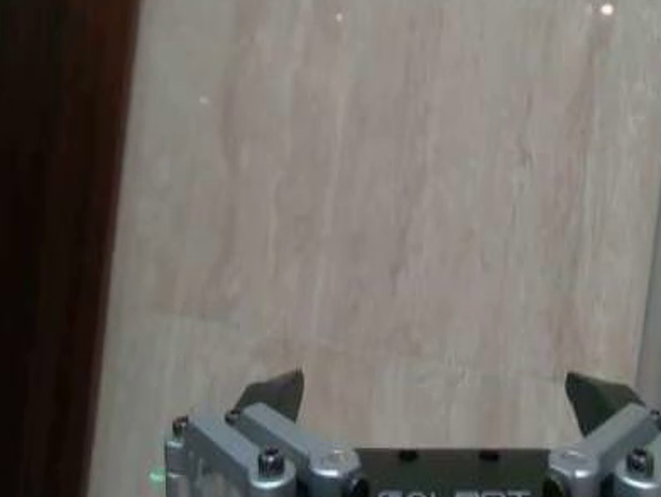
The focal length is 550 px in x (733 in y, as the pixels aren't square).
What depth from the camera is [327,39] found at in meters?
0.52

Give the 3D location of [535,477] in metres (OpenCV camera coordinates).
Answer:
(0.054, 0.046, 0.141)

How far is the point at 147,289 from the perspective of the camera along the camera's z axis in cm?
53.1

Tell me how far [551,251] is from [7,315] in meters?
0.58

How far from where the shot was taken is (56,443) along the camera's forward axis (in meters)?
0.52

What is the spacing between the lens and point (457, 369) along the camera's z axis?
53.1 centimetres

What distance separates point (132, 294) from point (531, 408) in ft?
1.28

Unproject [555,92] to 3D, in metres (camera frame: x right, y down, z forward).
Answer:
(0.222, -0.116, 0.513)

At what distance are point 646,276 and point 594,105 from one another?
143mm

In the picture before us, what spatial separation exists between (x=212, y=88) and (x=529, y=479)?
439 millimetres

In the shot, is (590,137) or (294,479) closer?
(294,479)

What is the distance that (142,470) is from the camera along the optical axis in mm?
544

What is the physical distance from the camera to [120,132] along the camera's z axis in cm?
50.2

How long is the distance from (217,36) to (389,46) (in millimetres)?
160

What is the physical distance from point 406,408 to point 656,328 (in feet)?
0.84

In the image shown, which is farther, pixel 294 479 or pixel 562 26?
pixel 562 26

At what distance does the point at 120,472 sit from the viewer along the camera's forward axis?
1.787ft

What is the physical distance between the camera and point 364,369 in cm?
53.2

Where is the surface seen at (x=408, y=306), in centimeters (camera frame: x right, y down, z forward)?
(7.6, 4.2, 52.8)

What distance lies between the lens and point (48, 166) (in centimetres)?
51.2
